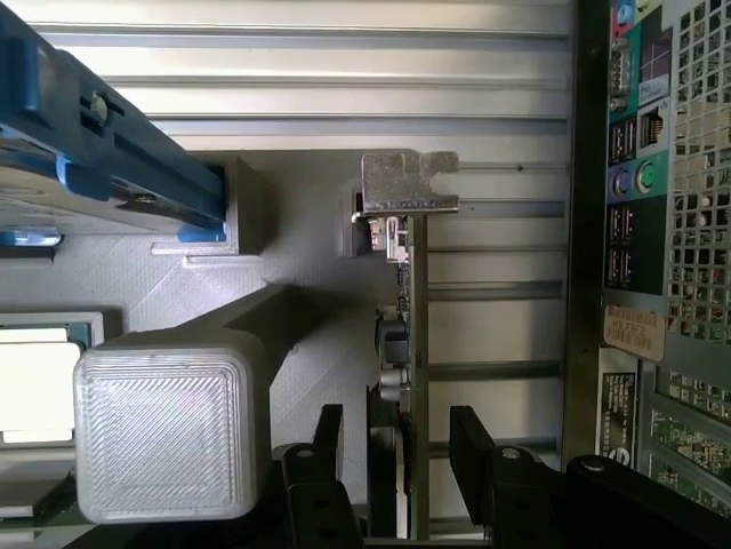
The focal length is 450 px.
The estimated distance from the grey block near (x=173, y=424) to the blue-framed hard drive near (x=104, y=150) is 5.2 cm.
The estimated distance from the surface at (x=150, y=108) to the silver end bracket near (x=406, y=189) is 17.4 cm.
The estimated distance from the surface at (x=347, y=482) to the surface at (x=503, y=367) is 9.3 cm.
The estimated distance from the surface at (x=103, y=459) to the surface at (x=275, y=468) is 4.8 cm.
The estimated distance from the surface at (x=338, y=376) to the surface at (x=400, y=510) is 7.9 cm.
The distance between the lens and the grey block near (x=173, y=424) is 6.9 cm.
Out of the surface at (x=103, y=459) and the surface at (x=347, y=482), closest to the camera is the surface at (x=103, y=459).
